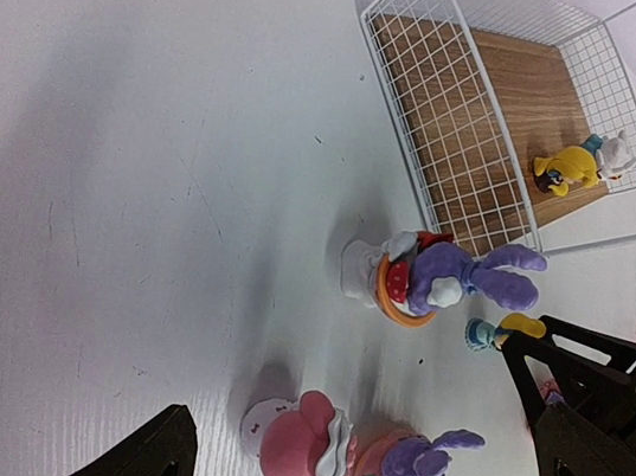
Does a tool sliding straight from the pink toy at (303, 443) to the purple long-eared bunny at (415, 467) move toward the image's right edge?
Yes

If you scanned the image starting at its left edge, which would you reach last, the purple long-eared bunny or the pink toy?
The purple long-eared bunny

